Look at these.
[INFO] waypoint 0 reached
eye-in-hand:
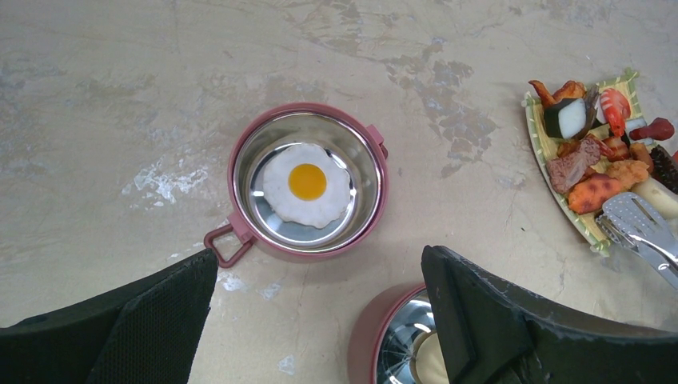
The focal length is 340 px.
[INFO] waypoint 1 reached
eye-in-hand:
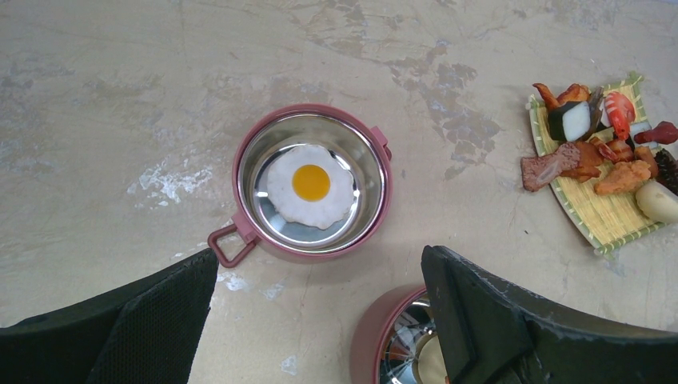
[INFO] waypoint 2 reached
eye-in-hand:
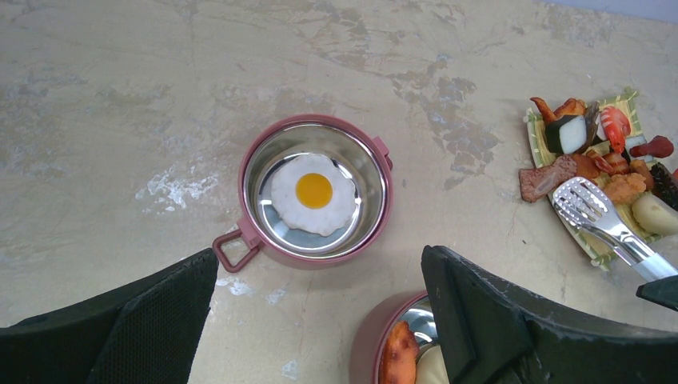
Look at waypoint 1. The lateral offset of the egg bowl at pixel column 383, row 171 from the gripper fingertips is 4.6 centimetres to the right.
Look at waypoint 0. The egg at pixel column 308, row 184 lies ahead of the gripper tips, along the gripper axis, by 16.7 centimetres.
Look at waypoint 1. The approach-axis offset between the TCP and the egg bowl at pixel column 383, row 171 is 15.7 centimetres.
